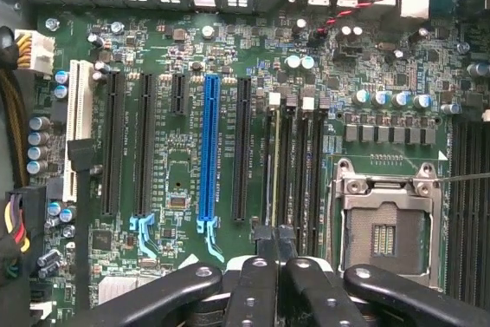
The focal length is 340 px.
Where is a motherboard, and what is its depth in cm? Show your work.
Location: (230, 125)
Edges: (30, 163), (452, 171)
Apparent span = √((452 - 30)² + (171 - 163)²) = 422 px
True span ≈ 27.3 cm
Depth = focal length · true span / apparent span = 340 · 27.3 / 422 = 22.0 cm
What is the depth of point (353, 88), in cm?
22.5
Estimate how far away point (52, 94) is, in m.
0.22
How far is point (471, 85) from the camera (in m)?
0.23
